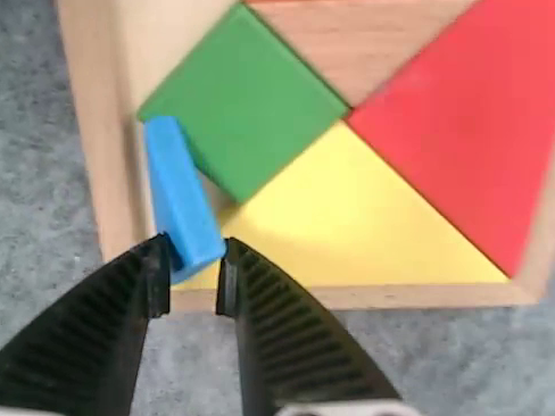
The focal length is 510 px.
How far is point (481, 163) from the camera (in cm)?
12.5
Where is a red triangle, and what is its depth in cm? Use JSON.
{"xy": [466, 118], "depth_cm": 12.0}
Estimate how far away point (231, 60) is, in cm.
11.5
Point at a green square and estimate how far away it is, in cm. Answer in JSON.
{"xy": [249, 105], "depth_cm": 11.9}
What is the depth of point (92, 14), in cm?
11.5
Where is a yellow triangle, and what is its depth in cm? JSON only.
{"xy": [337, 218], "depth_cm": 13.4}
